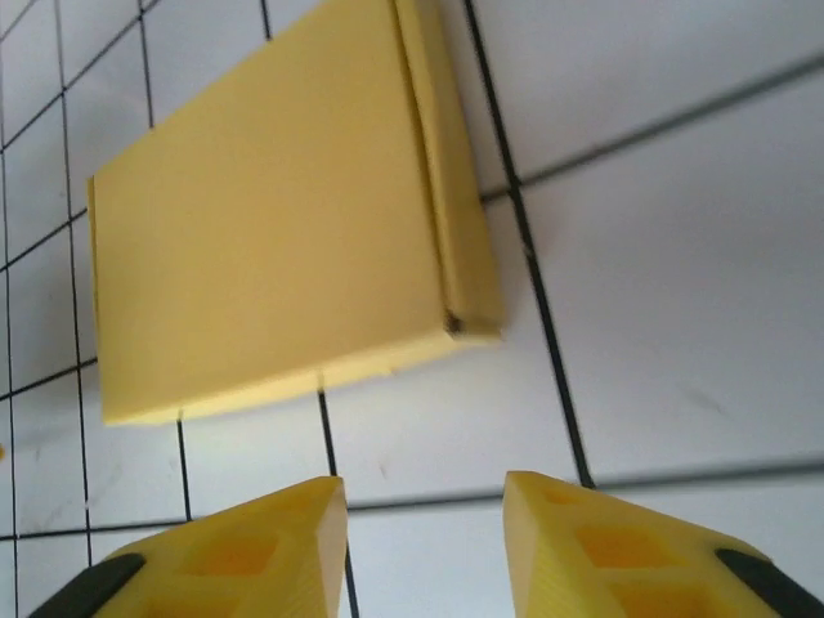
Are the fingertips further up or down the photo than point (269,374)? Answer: Down
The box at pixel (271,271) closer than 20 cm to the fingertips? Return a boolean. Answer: True
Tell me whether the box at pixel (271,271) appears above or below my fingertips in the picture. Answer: Above
